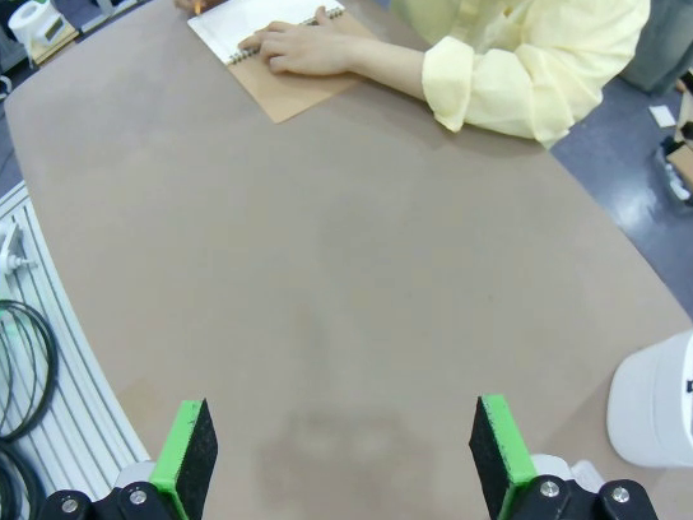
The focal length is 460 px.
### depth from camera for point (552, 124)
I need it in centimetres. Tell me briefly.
52.4 centimeters from the camera.

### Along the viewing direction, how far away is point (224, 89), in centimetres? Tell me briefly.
Depth: 59.0 centimeters.

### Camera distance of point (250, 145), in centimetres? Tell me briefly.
Close to 55.3 centimeters.

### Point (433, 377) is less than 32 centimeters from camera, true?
No

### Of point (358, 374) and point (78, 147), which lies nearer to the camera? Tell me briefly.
That's point (358, 374).

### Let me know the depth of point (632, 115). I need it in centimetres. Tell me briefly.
Looks like 175.7 centimeters.

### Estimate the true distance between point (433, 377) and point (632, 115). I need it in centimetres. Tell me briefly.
Straight line: 194.6 centimeters.

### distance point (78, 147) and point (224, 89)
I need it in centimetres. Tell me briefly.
~22.1 centimeters

